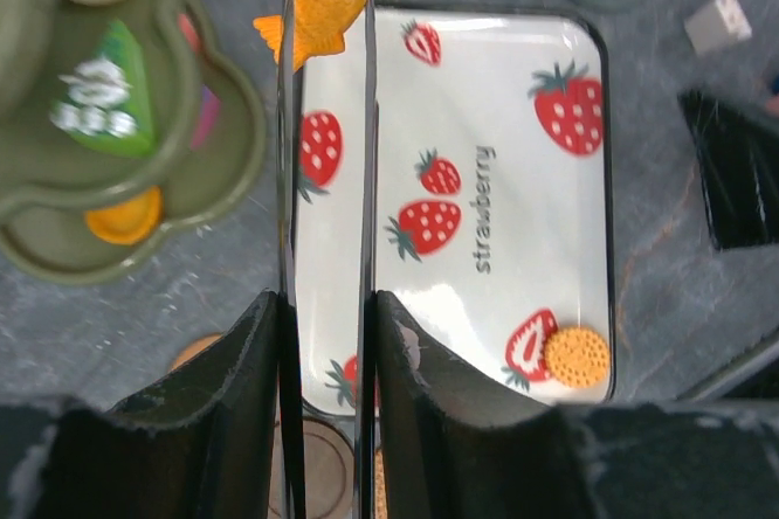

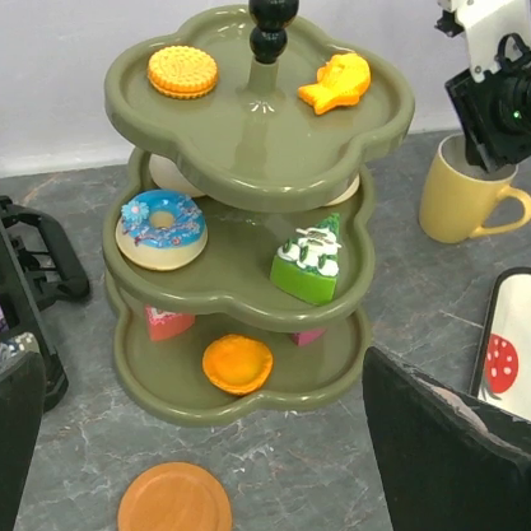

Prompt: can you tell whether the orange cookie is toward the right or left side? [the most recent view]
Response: Left.

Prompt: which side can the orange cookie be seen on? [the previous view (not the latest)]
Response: Right.

